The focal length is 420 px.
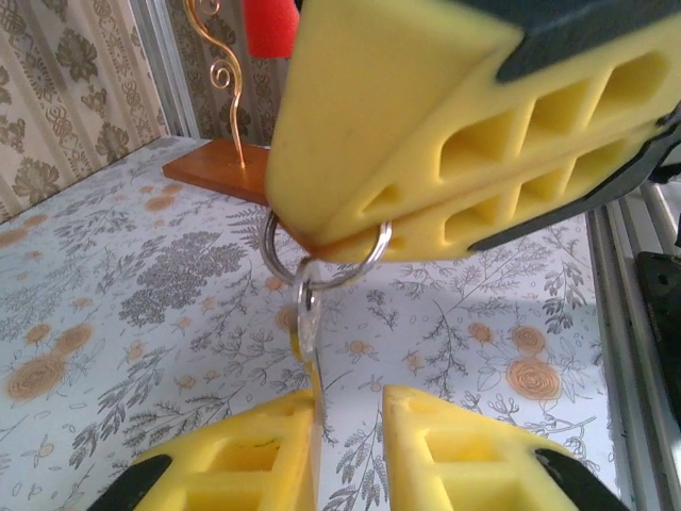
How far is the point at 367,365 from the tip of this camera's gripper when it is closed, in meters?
0.247

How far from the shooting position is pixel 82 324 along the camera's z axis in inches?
15.19

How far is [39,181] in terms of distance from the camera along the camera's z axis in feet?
1.931

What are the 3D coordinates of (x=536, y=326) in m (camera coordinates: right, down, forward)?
(0.168, 0.061, 0.359)

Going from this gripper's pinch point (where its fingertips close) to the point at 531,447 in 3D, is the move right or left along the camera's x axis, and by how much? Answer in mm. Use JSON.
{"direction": "right", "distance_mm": 28}

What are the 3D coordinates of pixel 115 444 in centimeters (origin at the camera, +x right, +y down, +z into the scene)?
(-16.1, 13.3, 28.9)

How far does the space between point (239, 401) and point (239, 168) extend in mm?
381

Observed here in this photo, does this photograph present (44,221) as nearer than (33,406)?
No

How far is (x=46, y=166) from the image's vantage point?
23.35 inches

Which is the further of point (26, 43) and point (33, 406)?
point (26, 43)

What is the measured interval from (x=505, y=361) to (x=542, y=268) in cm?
13.4

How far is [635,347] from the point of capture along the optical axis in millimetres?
335

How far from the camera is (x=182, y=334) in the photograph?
370mm

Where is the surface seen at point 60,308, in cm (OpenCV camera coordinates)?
(-28.0, 5.1, 40.5)

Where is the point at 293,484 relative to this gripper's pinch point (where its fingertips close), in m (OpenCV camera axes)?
(-0.009, -0.002, -0.036)

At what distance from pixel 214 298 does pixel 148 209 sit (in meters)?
0.227

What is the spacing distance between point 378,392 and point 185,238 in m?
0.305

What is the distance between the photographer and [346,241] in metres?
0.066

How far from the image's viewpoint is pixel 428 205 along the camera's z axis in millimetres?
65

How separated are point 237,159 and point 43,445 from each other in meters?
0.441

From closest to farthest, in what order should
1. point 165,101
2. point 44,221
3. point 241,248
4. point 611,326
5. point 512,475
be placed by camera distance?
point 512,475
point 611,326
point 241,248
point 44,221
point 165,101

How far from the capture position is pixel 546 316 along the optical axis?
14.43 inches

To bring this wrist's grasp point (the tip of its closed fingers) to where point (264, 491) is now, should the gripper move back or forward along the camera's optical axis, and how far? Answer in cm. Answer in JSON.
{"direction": "back", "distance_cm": 3.6}

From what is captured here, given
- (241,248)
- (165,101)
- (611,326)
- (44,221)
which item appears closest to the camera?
(611,326)

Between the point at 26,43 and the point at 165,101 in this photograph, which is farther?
the point at 165,101

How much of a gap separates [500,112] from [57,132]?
72.0 cm

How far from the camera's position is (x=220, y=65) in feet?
1.788
